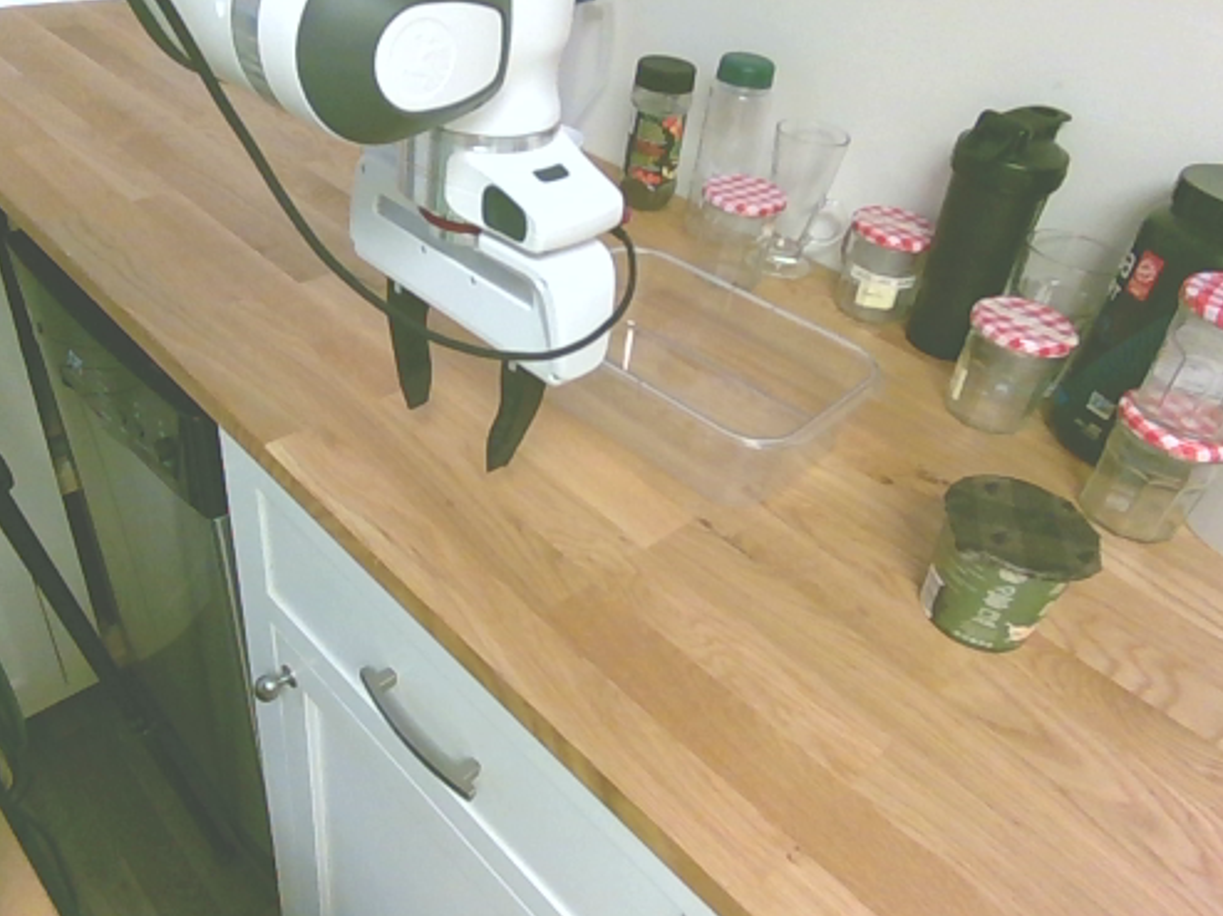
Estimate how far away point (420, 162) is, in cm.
51.4
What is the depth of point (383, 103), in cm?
41.3
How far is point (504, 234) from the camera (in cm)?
50.5
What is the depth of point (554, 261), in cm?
50.3
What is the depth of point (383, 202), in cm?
60.0
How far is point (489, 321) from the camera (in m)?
0.56
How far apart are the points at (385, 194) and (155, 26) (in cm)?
16.4
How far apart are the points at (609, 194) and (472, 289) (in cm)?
9.9
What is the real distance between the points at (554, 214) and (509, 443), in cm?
17.4
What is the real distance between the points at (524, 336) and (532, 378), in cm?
4.3
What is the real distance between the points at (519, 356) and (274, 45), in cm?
21.9
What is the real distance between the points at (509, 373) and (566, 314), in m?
0.08
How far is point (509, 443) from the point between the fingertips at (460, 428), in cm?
5.5
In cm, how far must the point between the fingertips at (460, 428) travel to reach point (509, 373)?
9.2
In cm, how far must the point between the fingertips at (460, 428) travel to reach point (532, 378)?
9.5
